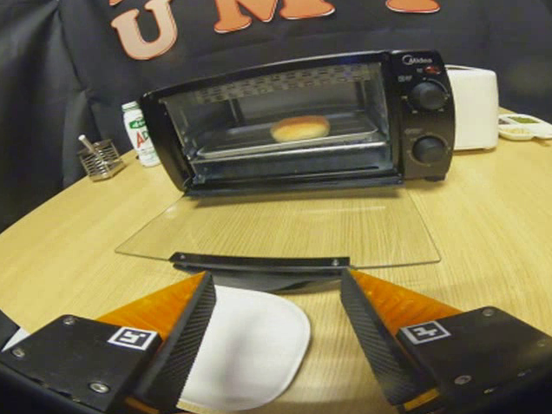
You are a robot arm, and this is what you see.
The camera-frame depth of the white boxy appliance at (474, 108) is 293 millimetres.
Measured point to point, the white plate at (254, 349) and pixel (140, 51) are 1152 millimetres apart.
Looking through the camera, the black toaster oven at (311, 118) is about 339 millimetres away.
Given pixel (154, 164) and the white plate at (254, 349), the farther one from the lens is pixel (154, 164).
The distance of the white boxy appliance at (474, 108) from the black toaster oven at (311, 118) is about 232 millimetres.
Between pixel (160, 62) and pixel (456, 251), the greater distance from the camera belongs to pixel (160, 62).
